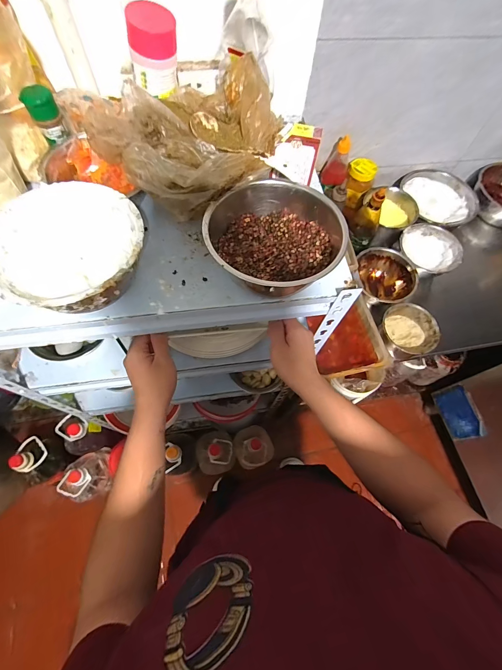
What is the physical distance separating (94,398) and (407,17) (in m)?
1.12

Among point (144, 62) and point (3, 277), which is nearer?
point (3, 277)

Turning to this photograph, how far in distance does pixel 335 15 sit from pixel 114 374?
0.85 meters

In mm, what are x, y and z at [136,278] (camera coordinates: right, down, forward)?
(-155, -77, 404)

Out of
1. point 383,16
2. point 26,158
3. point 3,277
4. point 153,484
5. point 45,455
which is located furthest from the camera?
point 45,455

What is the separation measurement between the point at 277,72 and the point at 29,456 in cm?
138.0

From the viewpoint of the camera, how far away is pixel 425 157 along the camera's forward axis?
3.100ft

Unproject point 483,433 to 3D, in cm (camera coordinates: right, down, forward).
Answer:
(89.1, 37.6, 114.4)

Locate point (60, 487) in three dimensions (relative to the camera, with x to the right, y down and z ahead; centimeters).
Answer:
(-68.5, 54.7, 107.0)

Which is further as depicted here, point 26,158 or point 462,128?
point 462,128

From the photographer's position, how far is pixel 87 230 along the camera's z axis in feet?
1.22

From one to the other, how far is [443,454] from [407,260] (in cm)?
119.4

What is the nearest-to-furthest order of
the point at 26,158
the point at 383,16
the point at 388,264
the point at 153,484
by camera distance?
the point at 153,484 < the point at 26,158 < the point at 383,16 < the point at 388,264

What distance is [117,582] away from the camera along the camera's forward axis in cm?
34.6

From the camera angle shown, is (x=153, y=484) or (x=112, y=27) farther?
(x=112, y=27)

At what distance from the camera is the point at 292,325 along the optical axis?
0.48 meters

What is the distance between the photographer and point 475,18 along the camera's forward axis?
0.65 meters

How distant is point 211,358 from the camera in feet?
1.95

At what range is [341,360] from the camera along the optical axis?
2.369 feet

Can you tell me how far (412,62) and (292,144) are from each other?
61.7 centimetres

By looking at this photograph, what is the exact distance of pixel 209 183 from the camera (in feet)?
1.18

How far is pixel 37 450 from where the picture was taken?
3.654ft

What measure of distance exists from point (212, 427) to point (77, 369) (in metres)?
0.79
